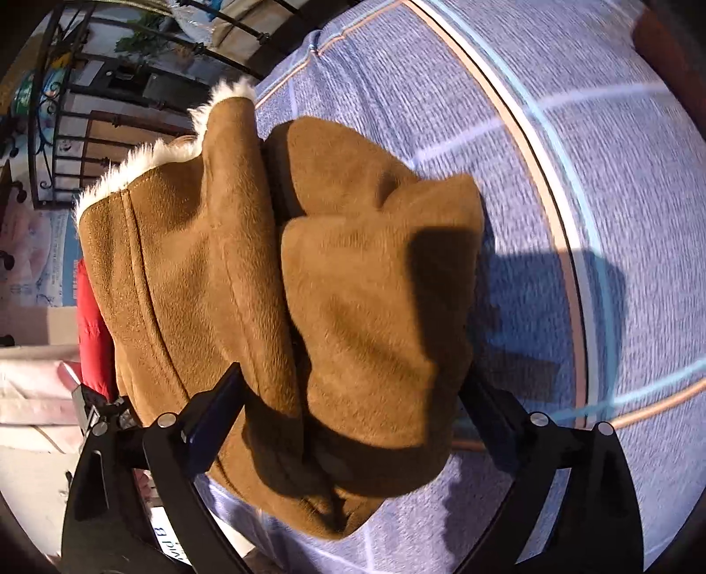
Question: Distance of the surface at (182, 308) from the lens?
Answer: approx. 12.2 cm

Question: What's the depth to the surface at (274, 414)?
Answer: approx. 9.7 cm

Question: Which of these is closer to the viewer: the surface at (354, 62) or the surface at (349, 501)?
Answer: the surface at (349, 501)

